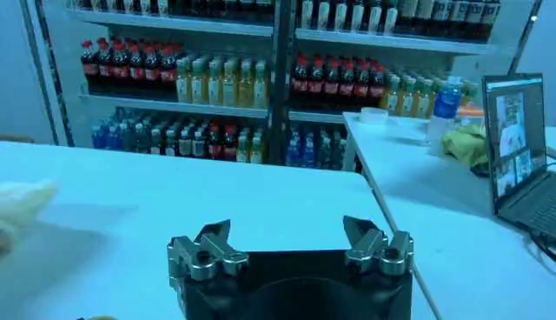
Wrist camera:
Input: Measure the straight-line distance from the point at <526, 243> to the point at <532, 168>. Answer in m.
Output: ~0.215 m
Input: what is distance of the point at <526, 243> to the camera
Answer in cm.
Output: It's about 48.9 cm away.
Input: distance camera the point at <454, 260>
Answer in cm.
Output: It's roughly 41.7 cm from the lens.
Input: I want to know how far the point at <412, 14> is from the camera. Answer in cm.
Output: Somewhere near 133.8 cm.
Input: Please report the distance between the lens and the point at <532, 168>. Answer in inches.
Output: About 24.1 in from the camera.
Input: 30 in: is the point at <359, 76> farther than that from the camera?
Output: yes
